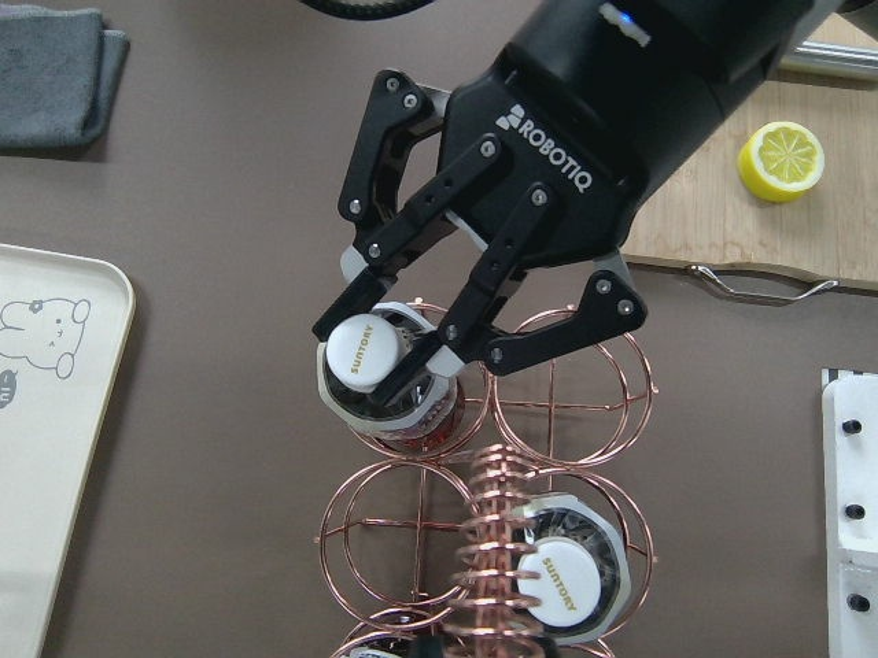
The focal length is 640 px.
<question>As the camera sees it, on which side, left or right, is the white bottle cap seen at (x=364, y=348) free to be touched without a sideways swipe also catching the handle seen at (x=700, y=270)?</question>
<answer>Left.</answer>
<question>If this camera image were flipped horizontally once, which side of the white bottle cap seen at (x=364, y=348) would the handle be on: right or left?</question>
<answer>Left.</answer>
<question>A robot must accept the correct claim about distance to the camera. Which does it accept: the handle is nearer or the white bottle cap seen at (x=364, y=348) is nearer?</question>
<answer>The white bottle cap is nearer.</answer>
